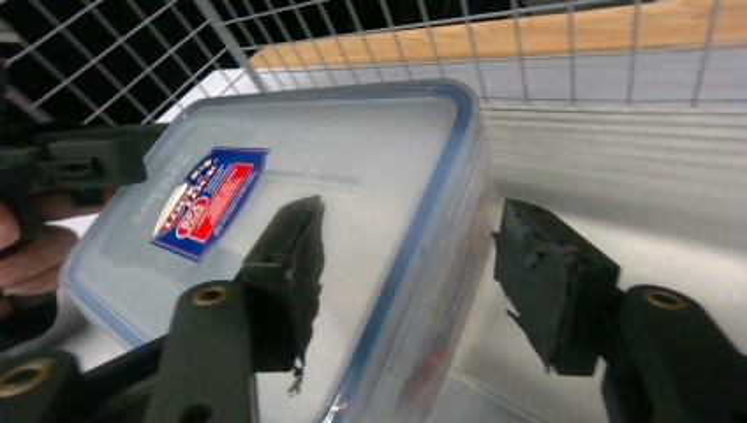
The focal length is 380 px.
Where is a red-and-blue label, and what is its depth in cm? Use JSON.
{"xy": [208, 198], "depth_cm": 17.7}
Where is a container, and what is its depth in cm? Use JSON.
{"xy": [377, 147], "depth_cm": 13.8}
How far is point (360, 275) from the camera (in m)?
0.10
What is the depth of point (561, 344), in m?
0.07
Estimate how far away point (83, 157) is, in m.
0.19
